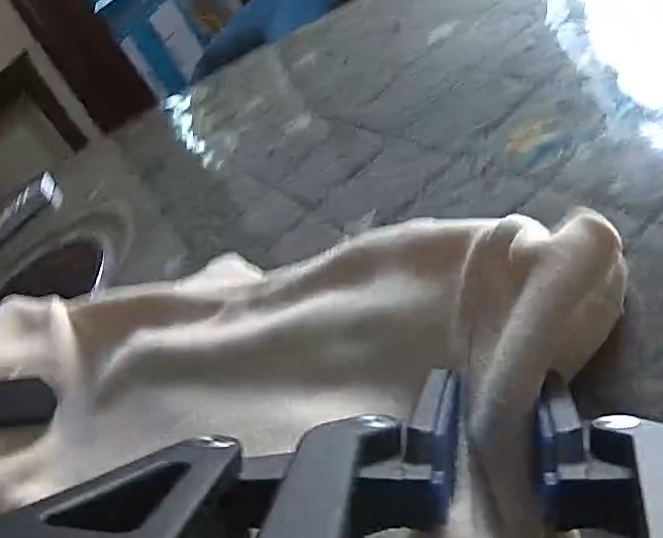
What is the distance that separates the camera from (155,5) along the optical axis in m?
3.368

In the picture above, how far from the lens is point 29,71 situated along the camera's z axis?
2.538 m

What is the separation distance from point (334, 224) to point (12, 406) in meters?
0.149

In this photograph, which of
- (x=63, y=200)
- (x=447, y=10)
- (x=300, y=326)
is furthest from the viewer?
(x=63, y=200)

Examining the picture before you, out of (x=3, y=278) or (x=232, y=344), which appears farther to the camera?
(x=3, y=278)

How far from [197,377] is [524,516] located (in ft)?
0.383

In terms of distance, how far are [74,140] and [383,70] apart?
253.8cm

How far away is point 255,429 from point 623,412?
0.288ft

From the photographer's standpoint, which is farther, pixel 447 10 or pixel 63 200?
pixel 63 200

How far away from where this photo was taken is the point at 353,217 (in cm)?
29.1

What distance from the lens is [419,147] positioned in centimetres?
30.5

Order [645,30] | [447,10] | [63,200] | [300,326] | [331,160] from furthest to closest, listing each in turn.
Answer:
1. [63,200]
2. [447,10]
3. [331,160]
4. [645,30]
5. [300,326]

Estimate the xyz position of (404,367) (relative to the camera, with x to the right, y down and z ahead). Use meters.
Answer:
(0.017, 0.023, 0.172)

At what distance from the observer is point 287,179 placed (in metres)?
0.359

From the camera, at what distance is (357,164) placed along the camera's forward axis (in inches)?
12.89

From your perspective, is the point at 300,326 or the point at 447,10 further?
the point at 447,10

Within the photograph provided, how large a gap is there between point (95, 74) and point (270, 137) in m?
2.448

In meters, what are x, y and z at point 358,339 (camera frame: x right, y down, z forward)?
(0.007, 0.018, 0.186)

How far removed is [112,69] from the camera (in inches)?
105.17

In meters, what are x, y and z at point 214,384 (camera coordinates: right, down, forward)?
(-0.034, 0.033, 0.206)

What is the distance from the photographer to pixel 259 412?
185mm

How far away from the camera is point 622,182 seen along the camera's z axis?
0.211 m

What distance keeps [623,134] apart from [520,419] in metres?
0.136
